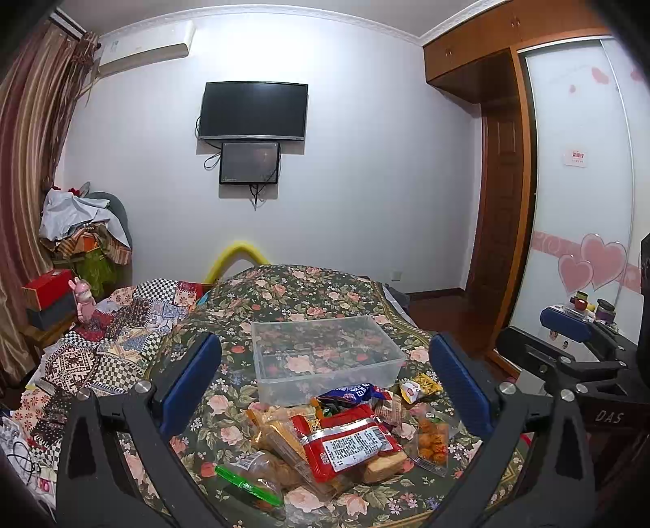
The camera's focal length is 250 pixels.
the yellow packet at pixel x=421, y=386 or the spot at pixel x=480, y=107 nearer to camera
The nearer one is the yellow packet at pixel x=421, y=386.
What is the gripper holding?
The gripper isn't holding anything.
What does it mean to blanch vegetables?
Boil briefly, then cool in ice water
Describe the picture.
A robot's view of a bedroom shows a clear plastic container and several packaged snacks on a floral bedspread, with a wall-mounted TV and a wardrobe decorated with pink hearts behind.
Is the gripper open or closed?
The gripper is open.
